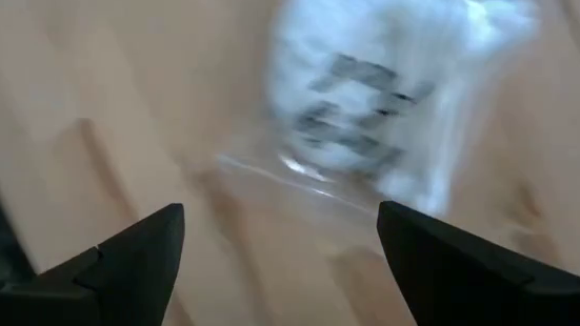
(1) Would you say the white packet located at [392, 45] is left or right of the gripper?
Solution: right
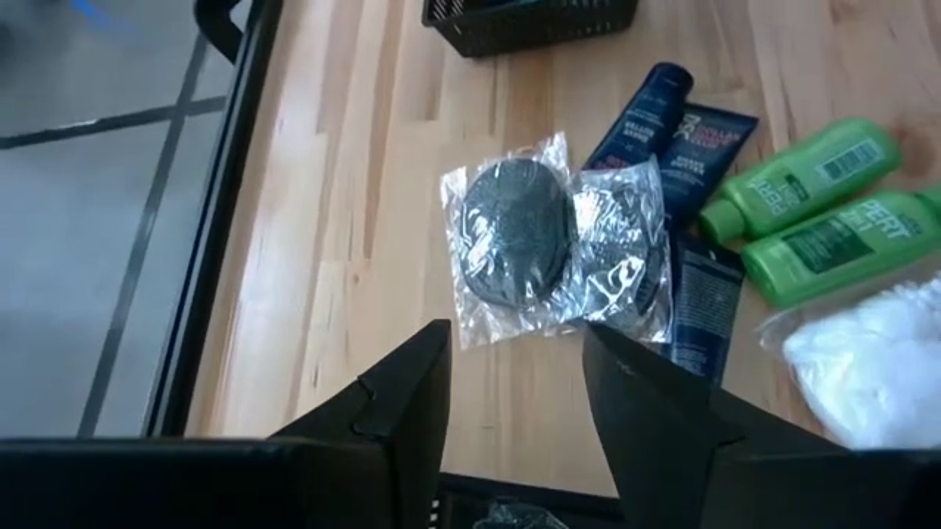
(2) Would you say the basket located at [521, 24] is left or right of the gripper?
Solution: right
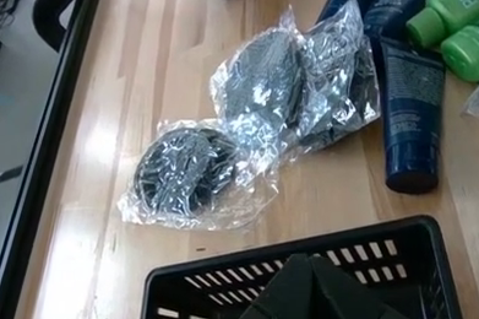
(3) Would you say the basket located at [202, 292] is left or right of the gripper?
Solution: left
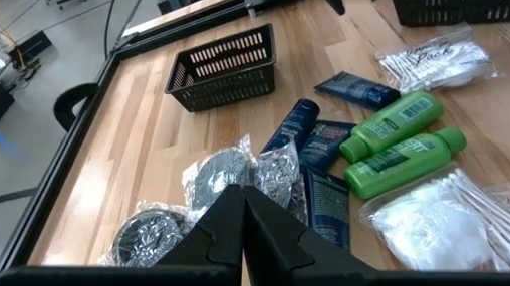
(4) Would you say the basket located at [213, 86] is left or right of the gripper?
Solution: left
